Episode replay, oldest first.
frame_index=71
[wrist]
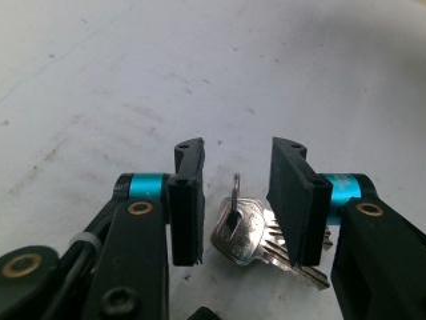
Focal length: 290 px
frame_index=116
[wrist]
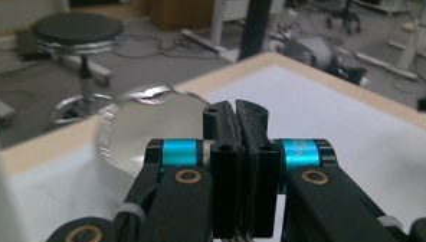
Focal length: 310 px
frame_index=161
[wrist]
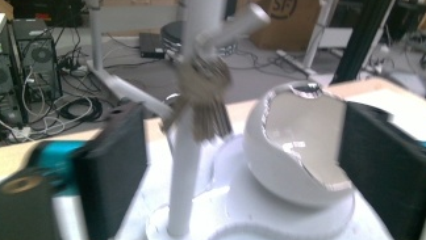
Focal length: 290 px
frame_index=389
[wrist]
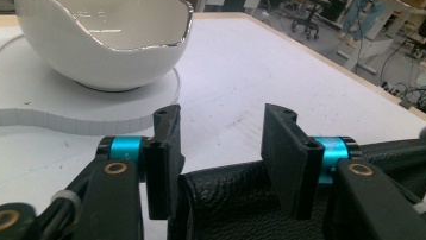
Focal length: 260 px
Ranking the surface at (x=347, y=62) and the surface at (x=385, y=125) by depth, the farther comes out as the surface at (x=347, y=62).
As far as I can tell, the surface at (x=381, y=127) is 40.3 cm from the camera.
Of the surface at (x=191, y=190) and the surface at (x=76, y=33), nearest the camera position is the surface at (x=191, y=190).
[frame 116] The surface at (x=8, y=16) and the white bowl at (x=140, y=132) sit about 170.4 cm from each other.
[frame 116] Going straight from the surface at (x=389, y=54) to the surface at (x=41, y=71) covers 321.8 cm.
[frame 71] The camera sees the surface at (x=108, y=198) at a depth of 12.6 cm.
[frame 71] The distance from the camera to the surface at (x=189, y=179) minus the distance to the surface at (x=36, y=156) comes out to -5.1 cm.
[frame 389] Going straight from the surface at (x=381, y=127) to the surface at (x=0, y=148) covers 46.4 cm.
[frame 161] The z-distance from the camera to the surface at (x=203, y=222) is 26.8 cm.
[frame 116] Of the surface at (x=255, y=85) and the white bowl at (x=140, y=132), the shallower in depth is the white bowl at (x=140, y=132).
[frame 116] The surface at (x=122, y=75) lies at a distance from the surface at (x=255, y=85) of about 147.2 cm.
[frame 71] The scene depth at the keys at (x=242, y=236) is 11.8 cm.
